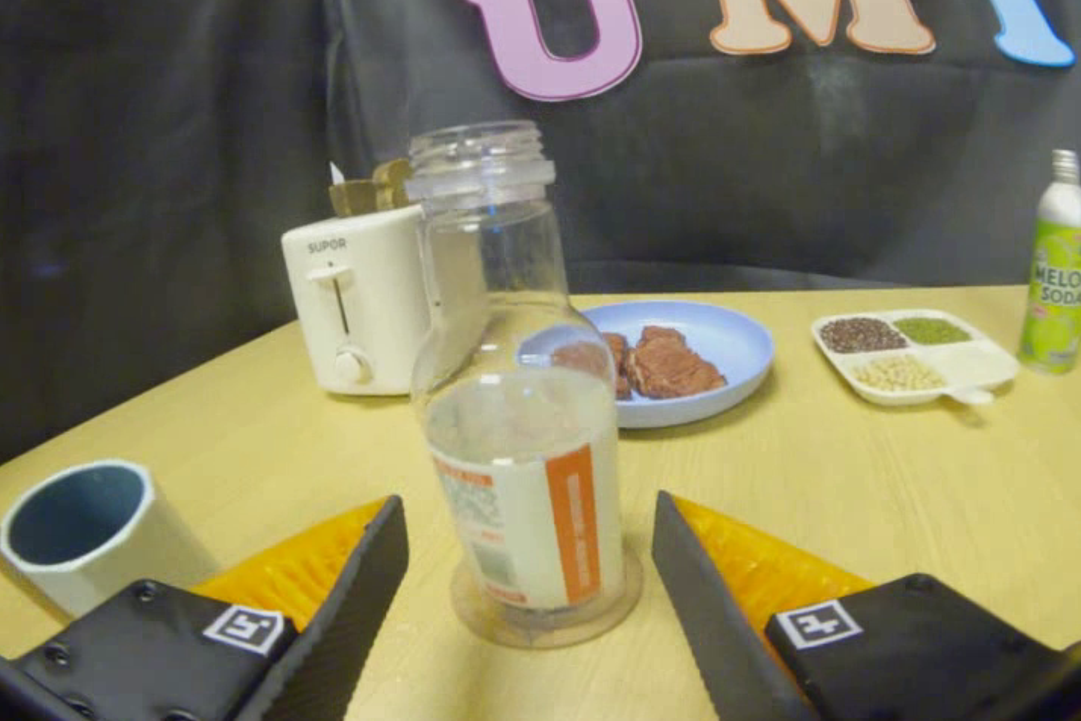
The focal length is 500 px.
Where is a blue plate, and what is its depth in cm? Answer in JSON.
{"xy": [728, 337], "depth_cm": 38.2}
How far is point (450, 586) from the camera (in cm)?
19.2
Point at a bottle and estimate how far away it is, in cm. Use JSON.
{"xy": [512, 397], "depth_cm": 12.3}
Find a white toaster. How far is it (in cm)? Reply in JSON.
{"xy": [352, 258], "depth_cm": 37.2}
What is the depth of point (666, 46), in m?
0.613
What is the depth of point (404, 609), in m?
0.181
